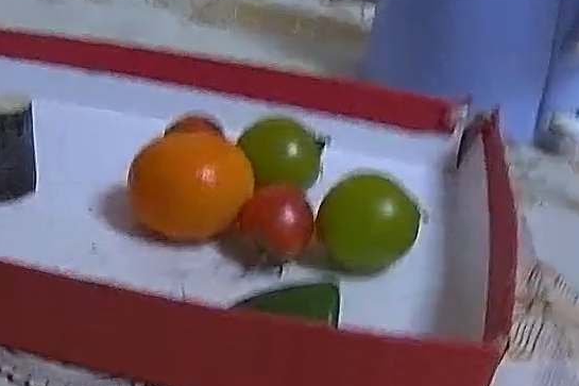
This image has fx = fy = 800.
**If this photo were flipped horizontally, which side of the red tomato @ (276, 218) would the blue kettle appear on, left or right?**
left

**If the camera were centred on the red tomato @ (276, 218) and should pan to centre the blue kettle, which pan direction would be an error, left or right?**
left

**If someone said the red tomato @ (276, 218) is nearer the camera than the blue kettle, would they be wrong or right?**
right

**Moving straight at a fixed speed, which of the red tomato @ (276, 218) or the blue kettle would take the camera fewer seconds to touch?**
the red tomato

